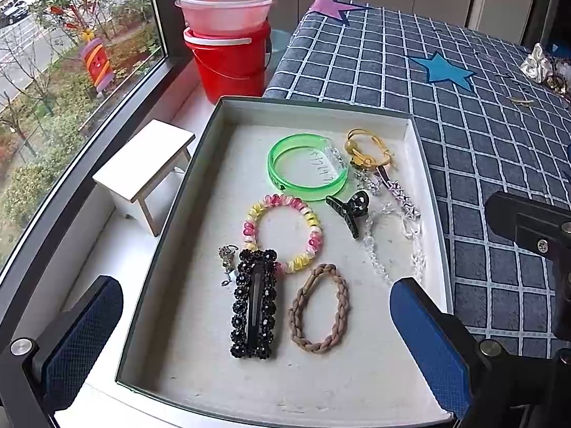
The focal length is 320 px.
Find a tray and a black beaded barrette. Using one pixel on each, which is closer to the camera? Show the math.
Tray: pixel (366, 384), depth ≈ 17.6 cm
Black beaded barrette: pixel (253, 320), depth ≈ 20.2 cm
Compare the depths: 17.6 < 20.2
Closer: tray
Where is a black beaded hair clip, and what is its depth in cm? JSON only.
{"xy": [351, 209], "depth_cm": 25.0}
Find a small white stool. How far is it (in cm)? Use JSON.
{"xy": [157, 148], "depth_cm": 87.7}
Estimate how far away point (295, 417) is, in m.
0.166
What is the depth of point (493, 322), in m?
0.192
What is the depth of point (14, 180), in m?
0.655
